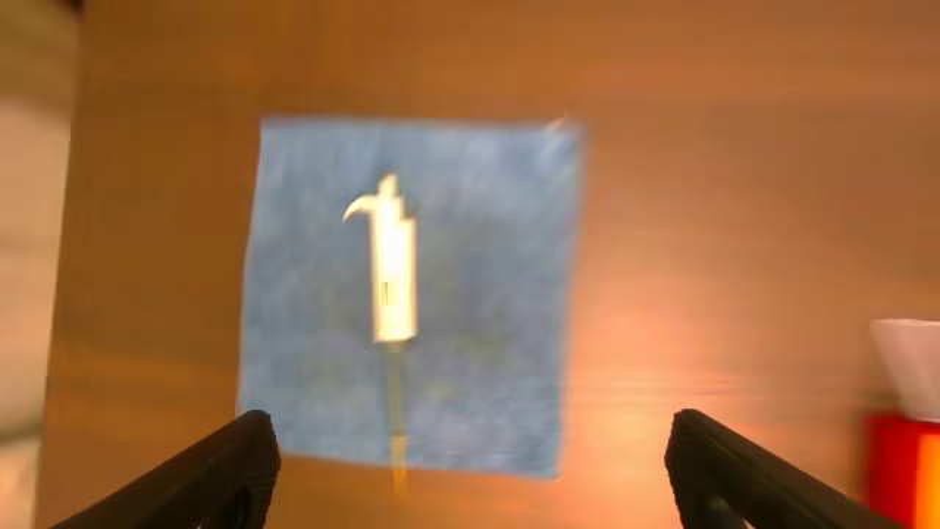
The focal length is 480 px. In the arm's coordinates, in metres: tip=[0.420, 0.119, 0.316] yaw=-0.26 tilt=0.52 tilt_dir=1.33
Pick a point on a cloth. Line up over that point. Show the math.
Cloth: pixel (485, 294)
Spot straight below the gripper: (487, 328)
Offset right in the picture ≈ -0.003 m
Offset up in the picture ≈ 0.029 m
Picture right, in the arm's axes = (cos(yaw), sin(yaw)) = (cos(-0.26), sin(-0.26)) = (0.966, -0.257)
Picture up, in the arm's axes = (-sin(yaw), cos(yaw)) = (0.257, 0.966)
Move = offset right · picture right + offset up · picture up = -0.003 · (0.966, -0.257) + 0.029 · (0.257, 0.966) = (0.005, 0.029) m
New position = tip + move = (0.420, 0.119) + (0.005, 0.029) = (0.425, 0.148) m
Length of the move = √(0.005² + 0.029²) = 0.029 m
Lined up to begin with (within 0.02 m)? 0.029 ≥ 0.02, so no
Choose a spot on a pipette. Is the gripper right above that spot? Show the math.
Pipette: pixel (391, 276)
Spot straight below the gripper: (487, 328)
Offset right in the picture ≈ -0.086 m
Offset up in the picture ≈ 0.043 m
Picture right, in the arm's axes = (cos(yaw), sin(yaw)) = (cos(-0.26), sin(-0.26)) = (0.966, -0.257)
Picture up, in the arm's axes = (-sin(yaw), cos(yaw)) = (0.257, 0.966)
Move = offset right · picture right + offset up · picture up = -0.086 · (0.966, -0.257) + 0.043 · (0.257, 0.966) = (-0.072, 0.064) m
New position = tip + move = (0.420, 0.119) + (-0.072, 0.064) = (0.348, 0.183) m
Length of the move = √((-0.072)² + 0.064²) = 0.096 m
Lined up (within 0.02 m)? 0.096 ≥ 0.02, so no
